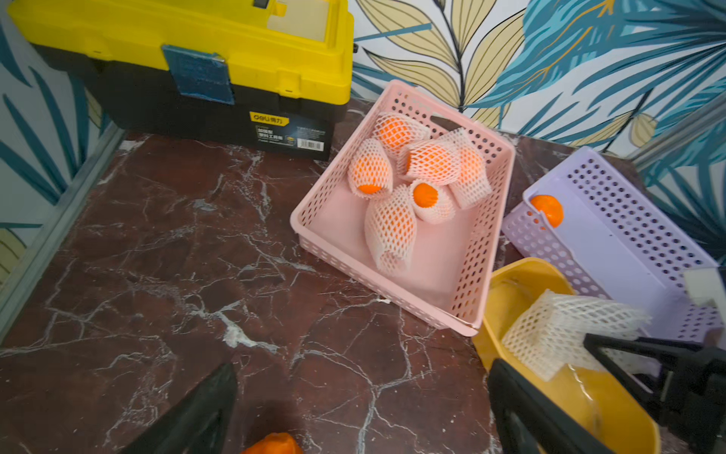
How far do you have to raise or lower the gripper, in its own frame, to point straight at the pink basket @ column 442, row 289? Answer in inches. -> 6.8 inches down
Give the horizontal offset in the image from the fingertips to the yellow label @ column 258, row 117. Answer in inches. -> 5.9 inches to the left
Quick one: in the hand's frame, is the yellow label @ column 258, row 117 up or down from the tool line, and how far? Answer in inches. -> 2.1 inches up
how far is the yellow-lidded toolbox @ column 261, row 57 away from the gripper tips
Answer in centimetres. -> 33.2 centimetres
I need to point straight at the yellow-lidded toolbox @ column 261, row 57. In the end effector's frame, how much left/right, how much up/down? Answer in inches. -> 4.6 inches to the left / 4.7 inches up
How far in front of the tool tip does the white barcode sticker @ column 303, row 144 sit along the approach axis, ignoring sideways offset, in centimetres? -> 36.2 centimetres
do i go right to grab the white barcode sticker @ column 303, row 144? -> no
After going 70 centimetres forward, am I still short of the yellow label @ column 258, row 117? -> no
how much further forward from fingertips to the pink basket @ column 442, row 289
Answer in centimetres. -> 24.9 centimetres
